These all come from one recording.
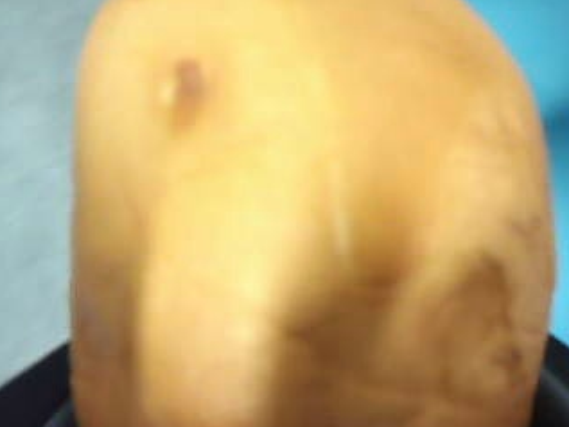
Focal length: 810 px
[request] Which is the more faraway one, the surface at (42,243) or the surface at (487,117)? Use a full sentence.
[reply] In this photo, of the surface at (42,243) and the surface at (487,117), the more distant one is the surface at (42,243).
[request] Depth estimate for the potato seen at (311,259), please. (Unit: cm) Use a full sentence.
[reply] The potato seen at (311,259) sits 7.0 cm from the camera.
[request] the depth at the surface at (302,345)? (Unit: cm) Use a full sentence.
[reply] Seen from the camera, the surface at (302,345) lies at a depth of 7.1 cm.
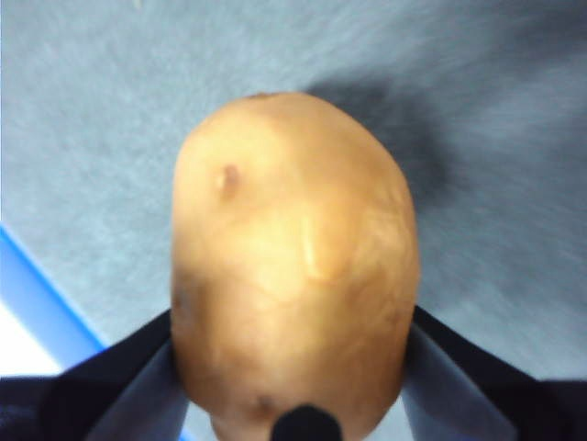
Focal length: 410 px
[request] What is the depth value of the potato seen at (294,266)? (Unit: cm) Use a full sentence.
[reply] As far as I can tell, the potato seen at (294,266) is 7.1 cm from the camera.
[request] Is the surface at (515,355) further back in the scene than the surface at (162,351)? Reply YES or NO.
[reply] YES
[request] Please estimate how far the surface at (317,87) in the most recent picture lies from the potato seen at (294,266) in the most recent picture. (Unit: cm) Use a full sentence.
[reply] Going straight from the surface at (317,87) in the most recent picture to the potato seen at (294,266) in the most recent picture covers 7.7 cm.
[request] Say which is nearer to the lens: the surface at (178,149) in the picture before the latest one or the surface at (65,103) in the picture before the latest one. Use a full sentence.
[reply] Looking at the surface at (178,149) in the picture before the latest one and the surface at (65,103) in the picture before the latest one, the camera sits closer to the surface at (178,149) in the picture before the latest one.
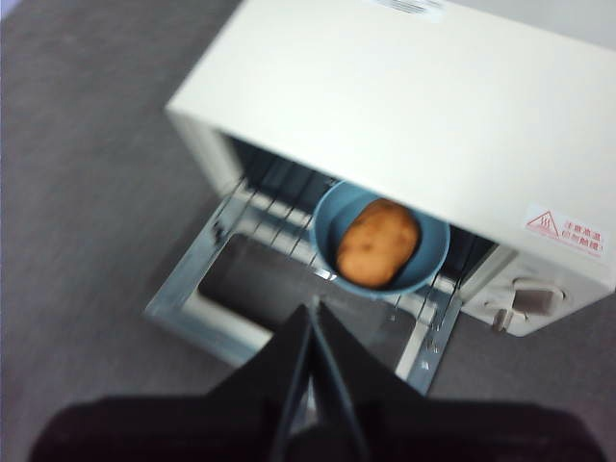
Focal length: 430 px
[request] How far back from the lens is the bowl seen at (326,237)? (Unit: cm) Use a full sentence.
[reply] The range from the camera to the bowl seen at (326,237) is 39.3 cm.
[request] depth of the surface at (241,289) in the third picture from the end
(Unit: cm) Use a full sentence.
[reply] The surface at (241,289) in the third picture from the end has a depth from the camera of 7.0 cm.
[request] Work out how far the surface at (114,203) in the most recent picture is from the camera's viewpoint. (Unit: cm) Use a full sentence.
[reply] In camera coordinates, the surface at (114,203) in the most recent picture has a depth of 55.6 cm.
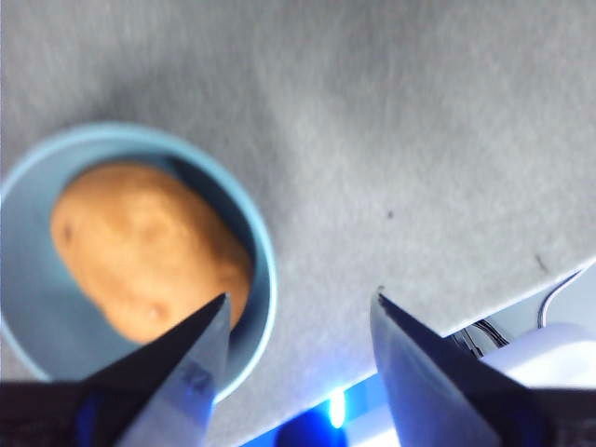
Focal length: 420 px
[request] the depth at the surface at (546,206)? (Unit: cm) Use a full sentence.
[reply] As far as I can tell, the surface at (546,206) is 21.1 cm from the camera.
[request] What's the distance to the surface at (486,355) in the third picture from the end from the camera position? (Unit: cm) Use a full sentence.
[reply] The picture puts the surface at (486,355) in the third picture from the end at a depth of 9.2 cm.
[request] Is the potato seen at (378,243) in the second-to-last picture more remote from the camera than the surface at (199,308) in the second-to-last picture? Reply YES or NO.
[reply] NO
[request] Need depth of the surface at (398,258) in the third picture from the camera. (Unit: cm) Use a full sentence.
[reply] The estimated depth of the surface at (398,258) in the third picture from the camera is 36.7 cm.
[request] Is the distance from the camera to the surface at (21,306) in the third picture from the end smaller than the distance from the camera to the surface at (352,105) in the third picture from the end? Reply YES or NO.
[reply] NO
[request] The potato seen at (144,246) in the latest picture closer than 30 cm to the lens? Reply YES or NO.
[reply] YES
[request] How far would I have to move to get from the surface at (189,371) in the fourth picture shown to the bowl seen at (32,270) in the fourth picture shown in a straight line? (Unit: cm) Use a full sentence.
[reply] From the surface at (189,371) in the fourth picture shown to the bowl seen at (32,270) in the fourth picture shown it is 14.7 cm.
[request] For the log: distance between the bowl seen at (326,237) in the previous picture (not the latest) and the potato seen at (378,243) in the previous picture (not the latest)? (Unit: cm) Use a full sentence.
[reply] Measured in 3D, the distance from the bowl seen at (326,237) in the previous picture (not the latest) to the potato seen at (378,243) in the previous picture (not the latest) is 5.3 cm.
